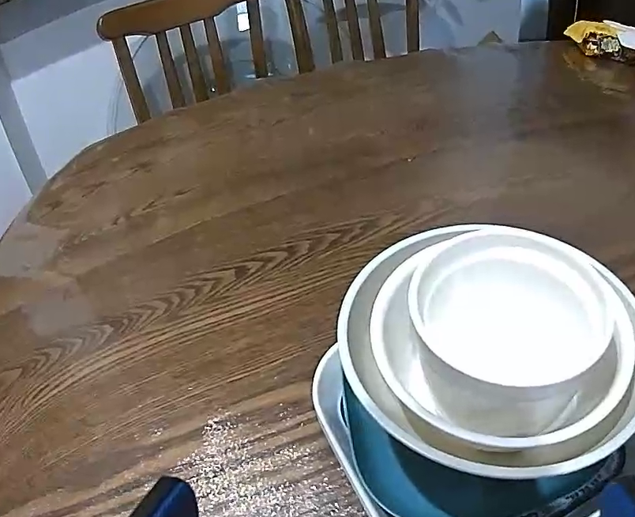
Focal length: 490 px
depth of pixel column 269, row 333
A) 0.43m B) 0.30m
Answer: B
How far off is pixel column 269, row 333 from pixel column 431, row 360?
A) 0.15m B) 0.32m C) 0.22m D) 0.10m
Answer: A
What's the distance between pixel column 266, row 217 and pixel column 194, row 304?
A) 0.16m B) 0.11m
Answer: B
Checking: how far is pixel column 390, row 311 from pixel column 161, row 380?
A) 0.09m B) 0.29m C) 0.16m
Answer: C
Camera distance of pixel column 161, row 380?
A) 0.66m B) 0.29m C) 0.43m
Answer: B
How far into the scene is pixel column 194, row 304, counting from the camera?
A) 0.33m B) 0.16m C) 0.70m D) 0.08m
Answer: A
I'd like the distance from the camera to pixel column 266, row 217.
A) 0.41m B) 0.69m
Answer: A
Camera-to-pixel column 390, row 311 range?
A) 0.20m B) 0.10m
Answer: A
